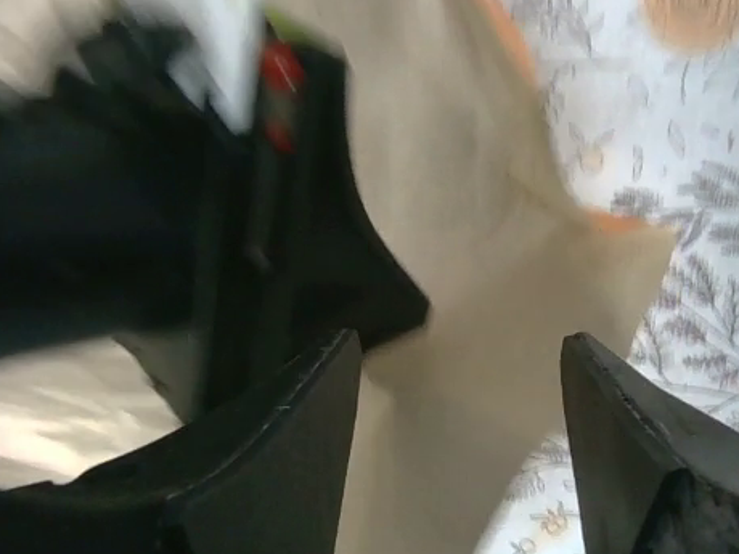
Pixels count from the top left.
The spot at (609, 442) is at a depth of 101 mm.
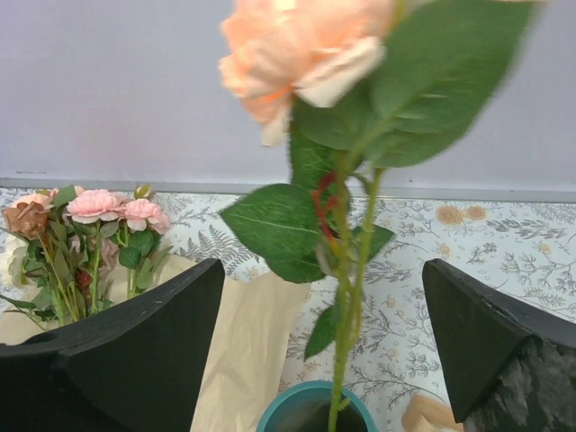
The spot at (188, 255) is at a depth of 597 mm.
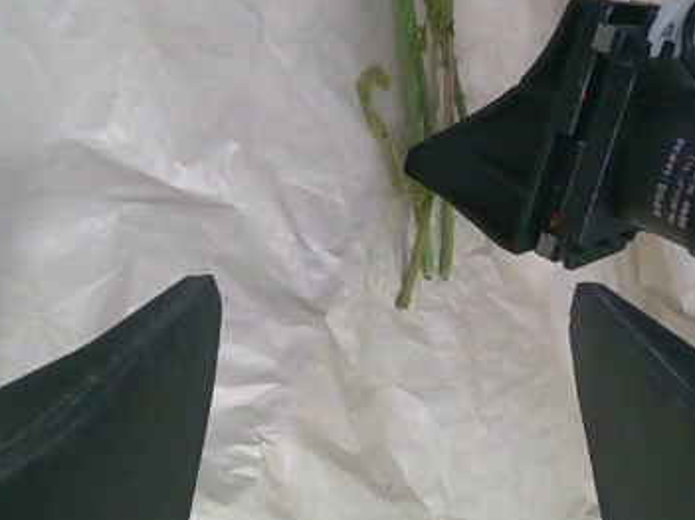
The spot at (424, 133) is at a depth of 395 mm.
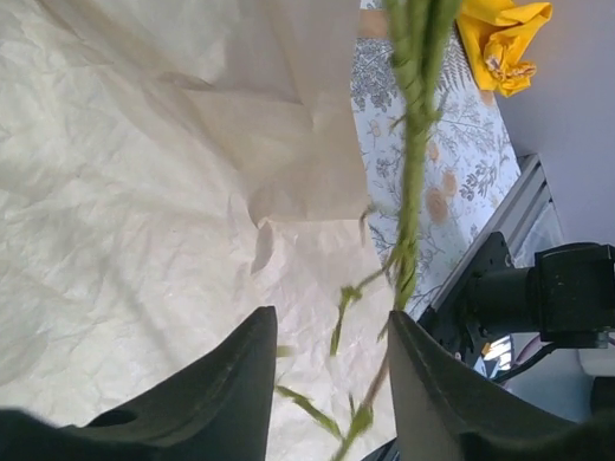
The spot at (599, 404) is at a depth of 701 mm.
